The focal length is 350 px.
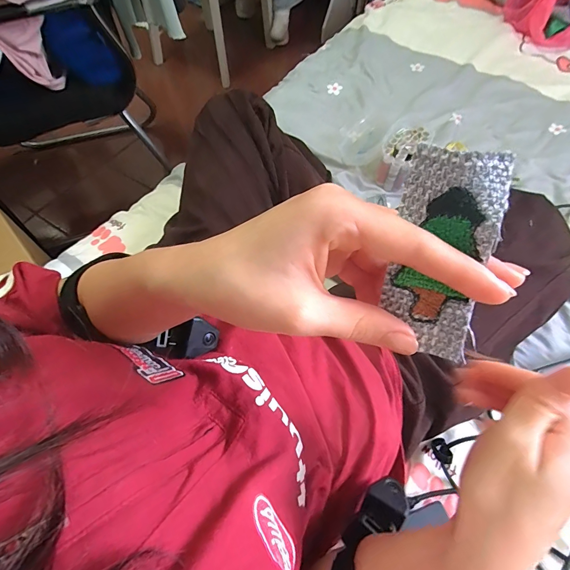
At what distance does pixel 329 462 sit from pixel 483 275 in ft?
0.748

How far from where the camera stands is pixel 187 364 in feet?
0.807

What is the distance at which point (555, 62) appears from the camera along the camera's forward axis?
2.899 ft

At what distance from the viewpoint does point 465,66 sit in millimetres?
846

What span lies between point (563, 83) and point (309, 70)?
0.601 metres

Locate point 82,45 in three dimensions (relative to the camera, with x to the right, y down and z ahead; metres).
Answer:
(-0.458, -0.542, 0.786)

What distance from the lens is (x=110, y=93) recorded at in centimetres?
89.5

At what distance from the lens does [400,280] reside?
14.9cm

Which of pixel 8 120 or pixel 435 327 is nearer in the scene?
pixel 435 327

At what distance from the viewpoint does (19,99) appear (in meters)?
0.824

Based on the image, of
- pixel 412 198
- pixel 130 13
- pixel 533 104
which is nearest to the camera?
pixel 412 198

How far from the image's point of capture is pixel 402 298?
152 millimetres

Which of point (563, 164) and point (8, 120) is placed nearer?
point (563, 164)

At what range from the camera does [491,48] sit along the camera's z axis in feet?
2.921

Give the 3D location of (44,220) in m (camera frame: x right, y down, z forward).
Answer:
(-0.858, -0.229, 1.240)

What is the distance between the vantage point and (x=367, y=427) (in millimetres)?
312

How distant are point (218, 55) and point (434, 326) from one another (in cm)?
199.9

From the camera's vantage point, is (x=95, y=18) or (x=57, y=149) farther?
(x=57, y=149)

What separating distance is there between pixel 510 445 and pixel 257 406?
144 millimetres

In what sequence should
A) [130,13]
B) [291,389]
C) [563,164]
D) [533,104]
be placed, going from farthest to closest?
[130,13], [533,104], [563,164], [291,389]

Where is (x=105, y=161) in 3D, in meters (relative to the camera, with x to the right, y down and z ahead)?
(-0.743, -0.511, 1.435)

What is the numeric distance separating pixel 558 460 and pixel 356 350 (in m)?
0.188
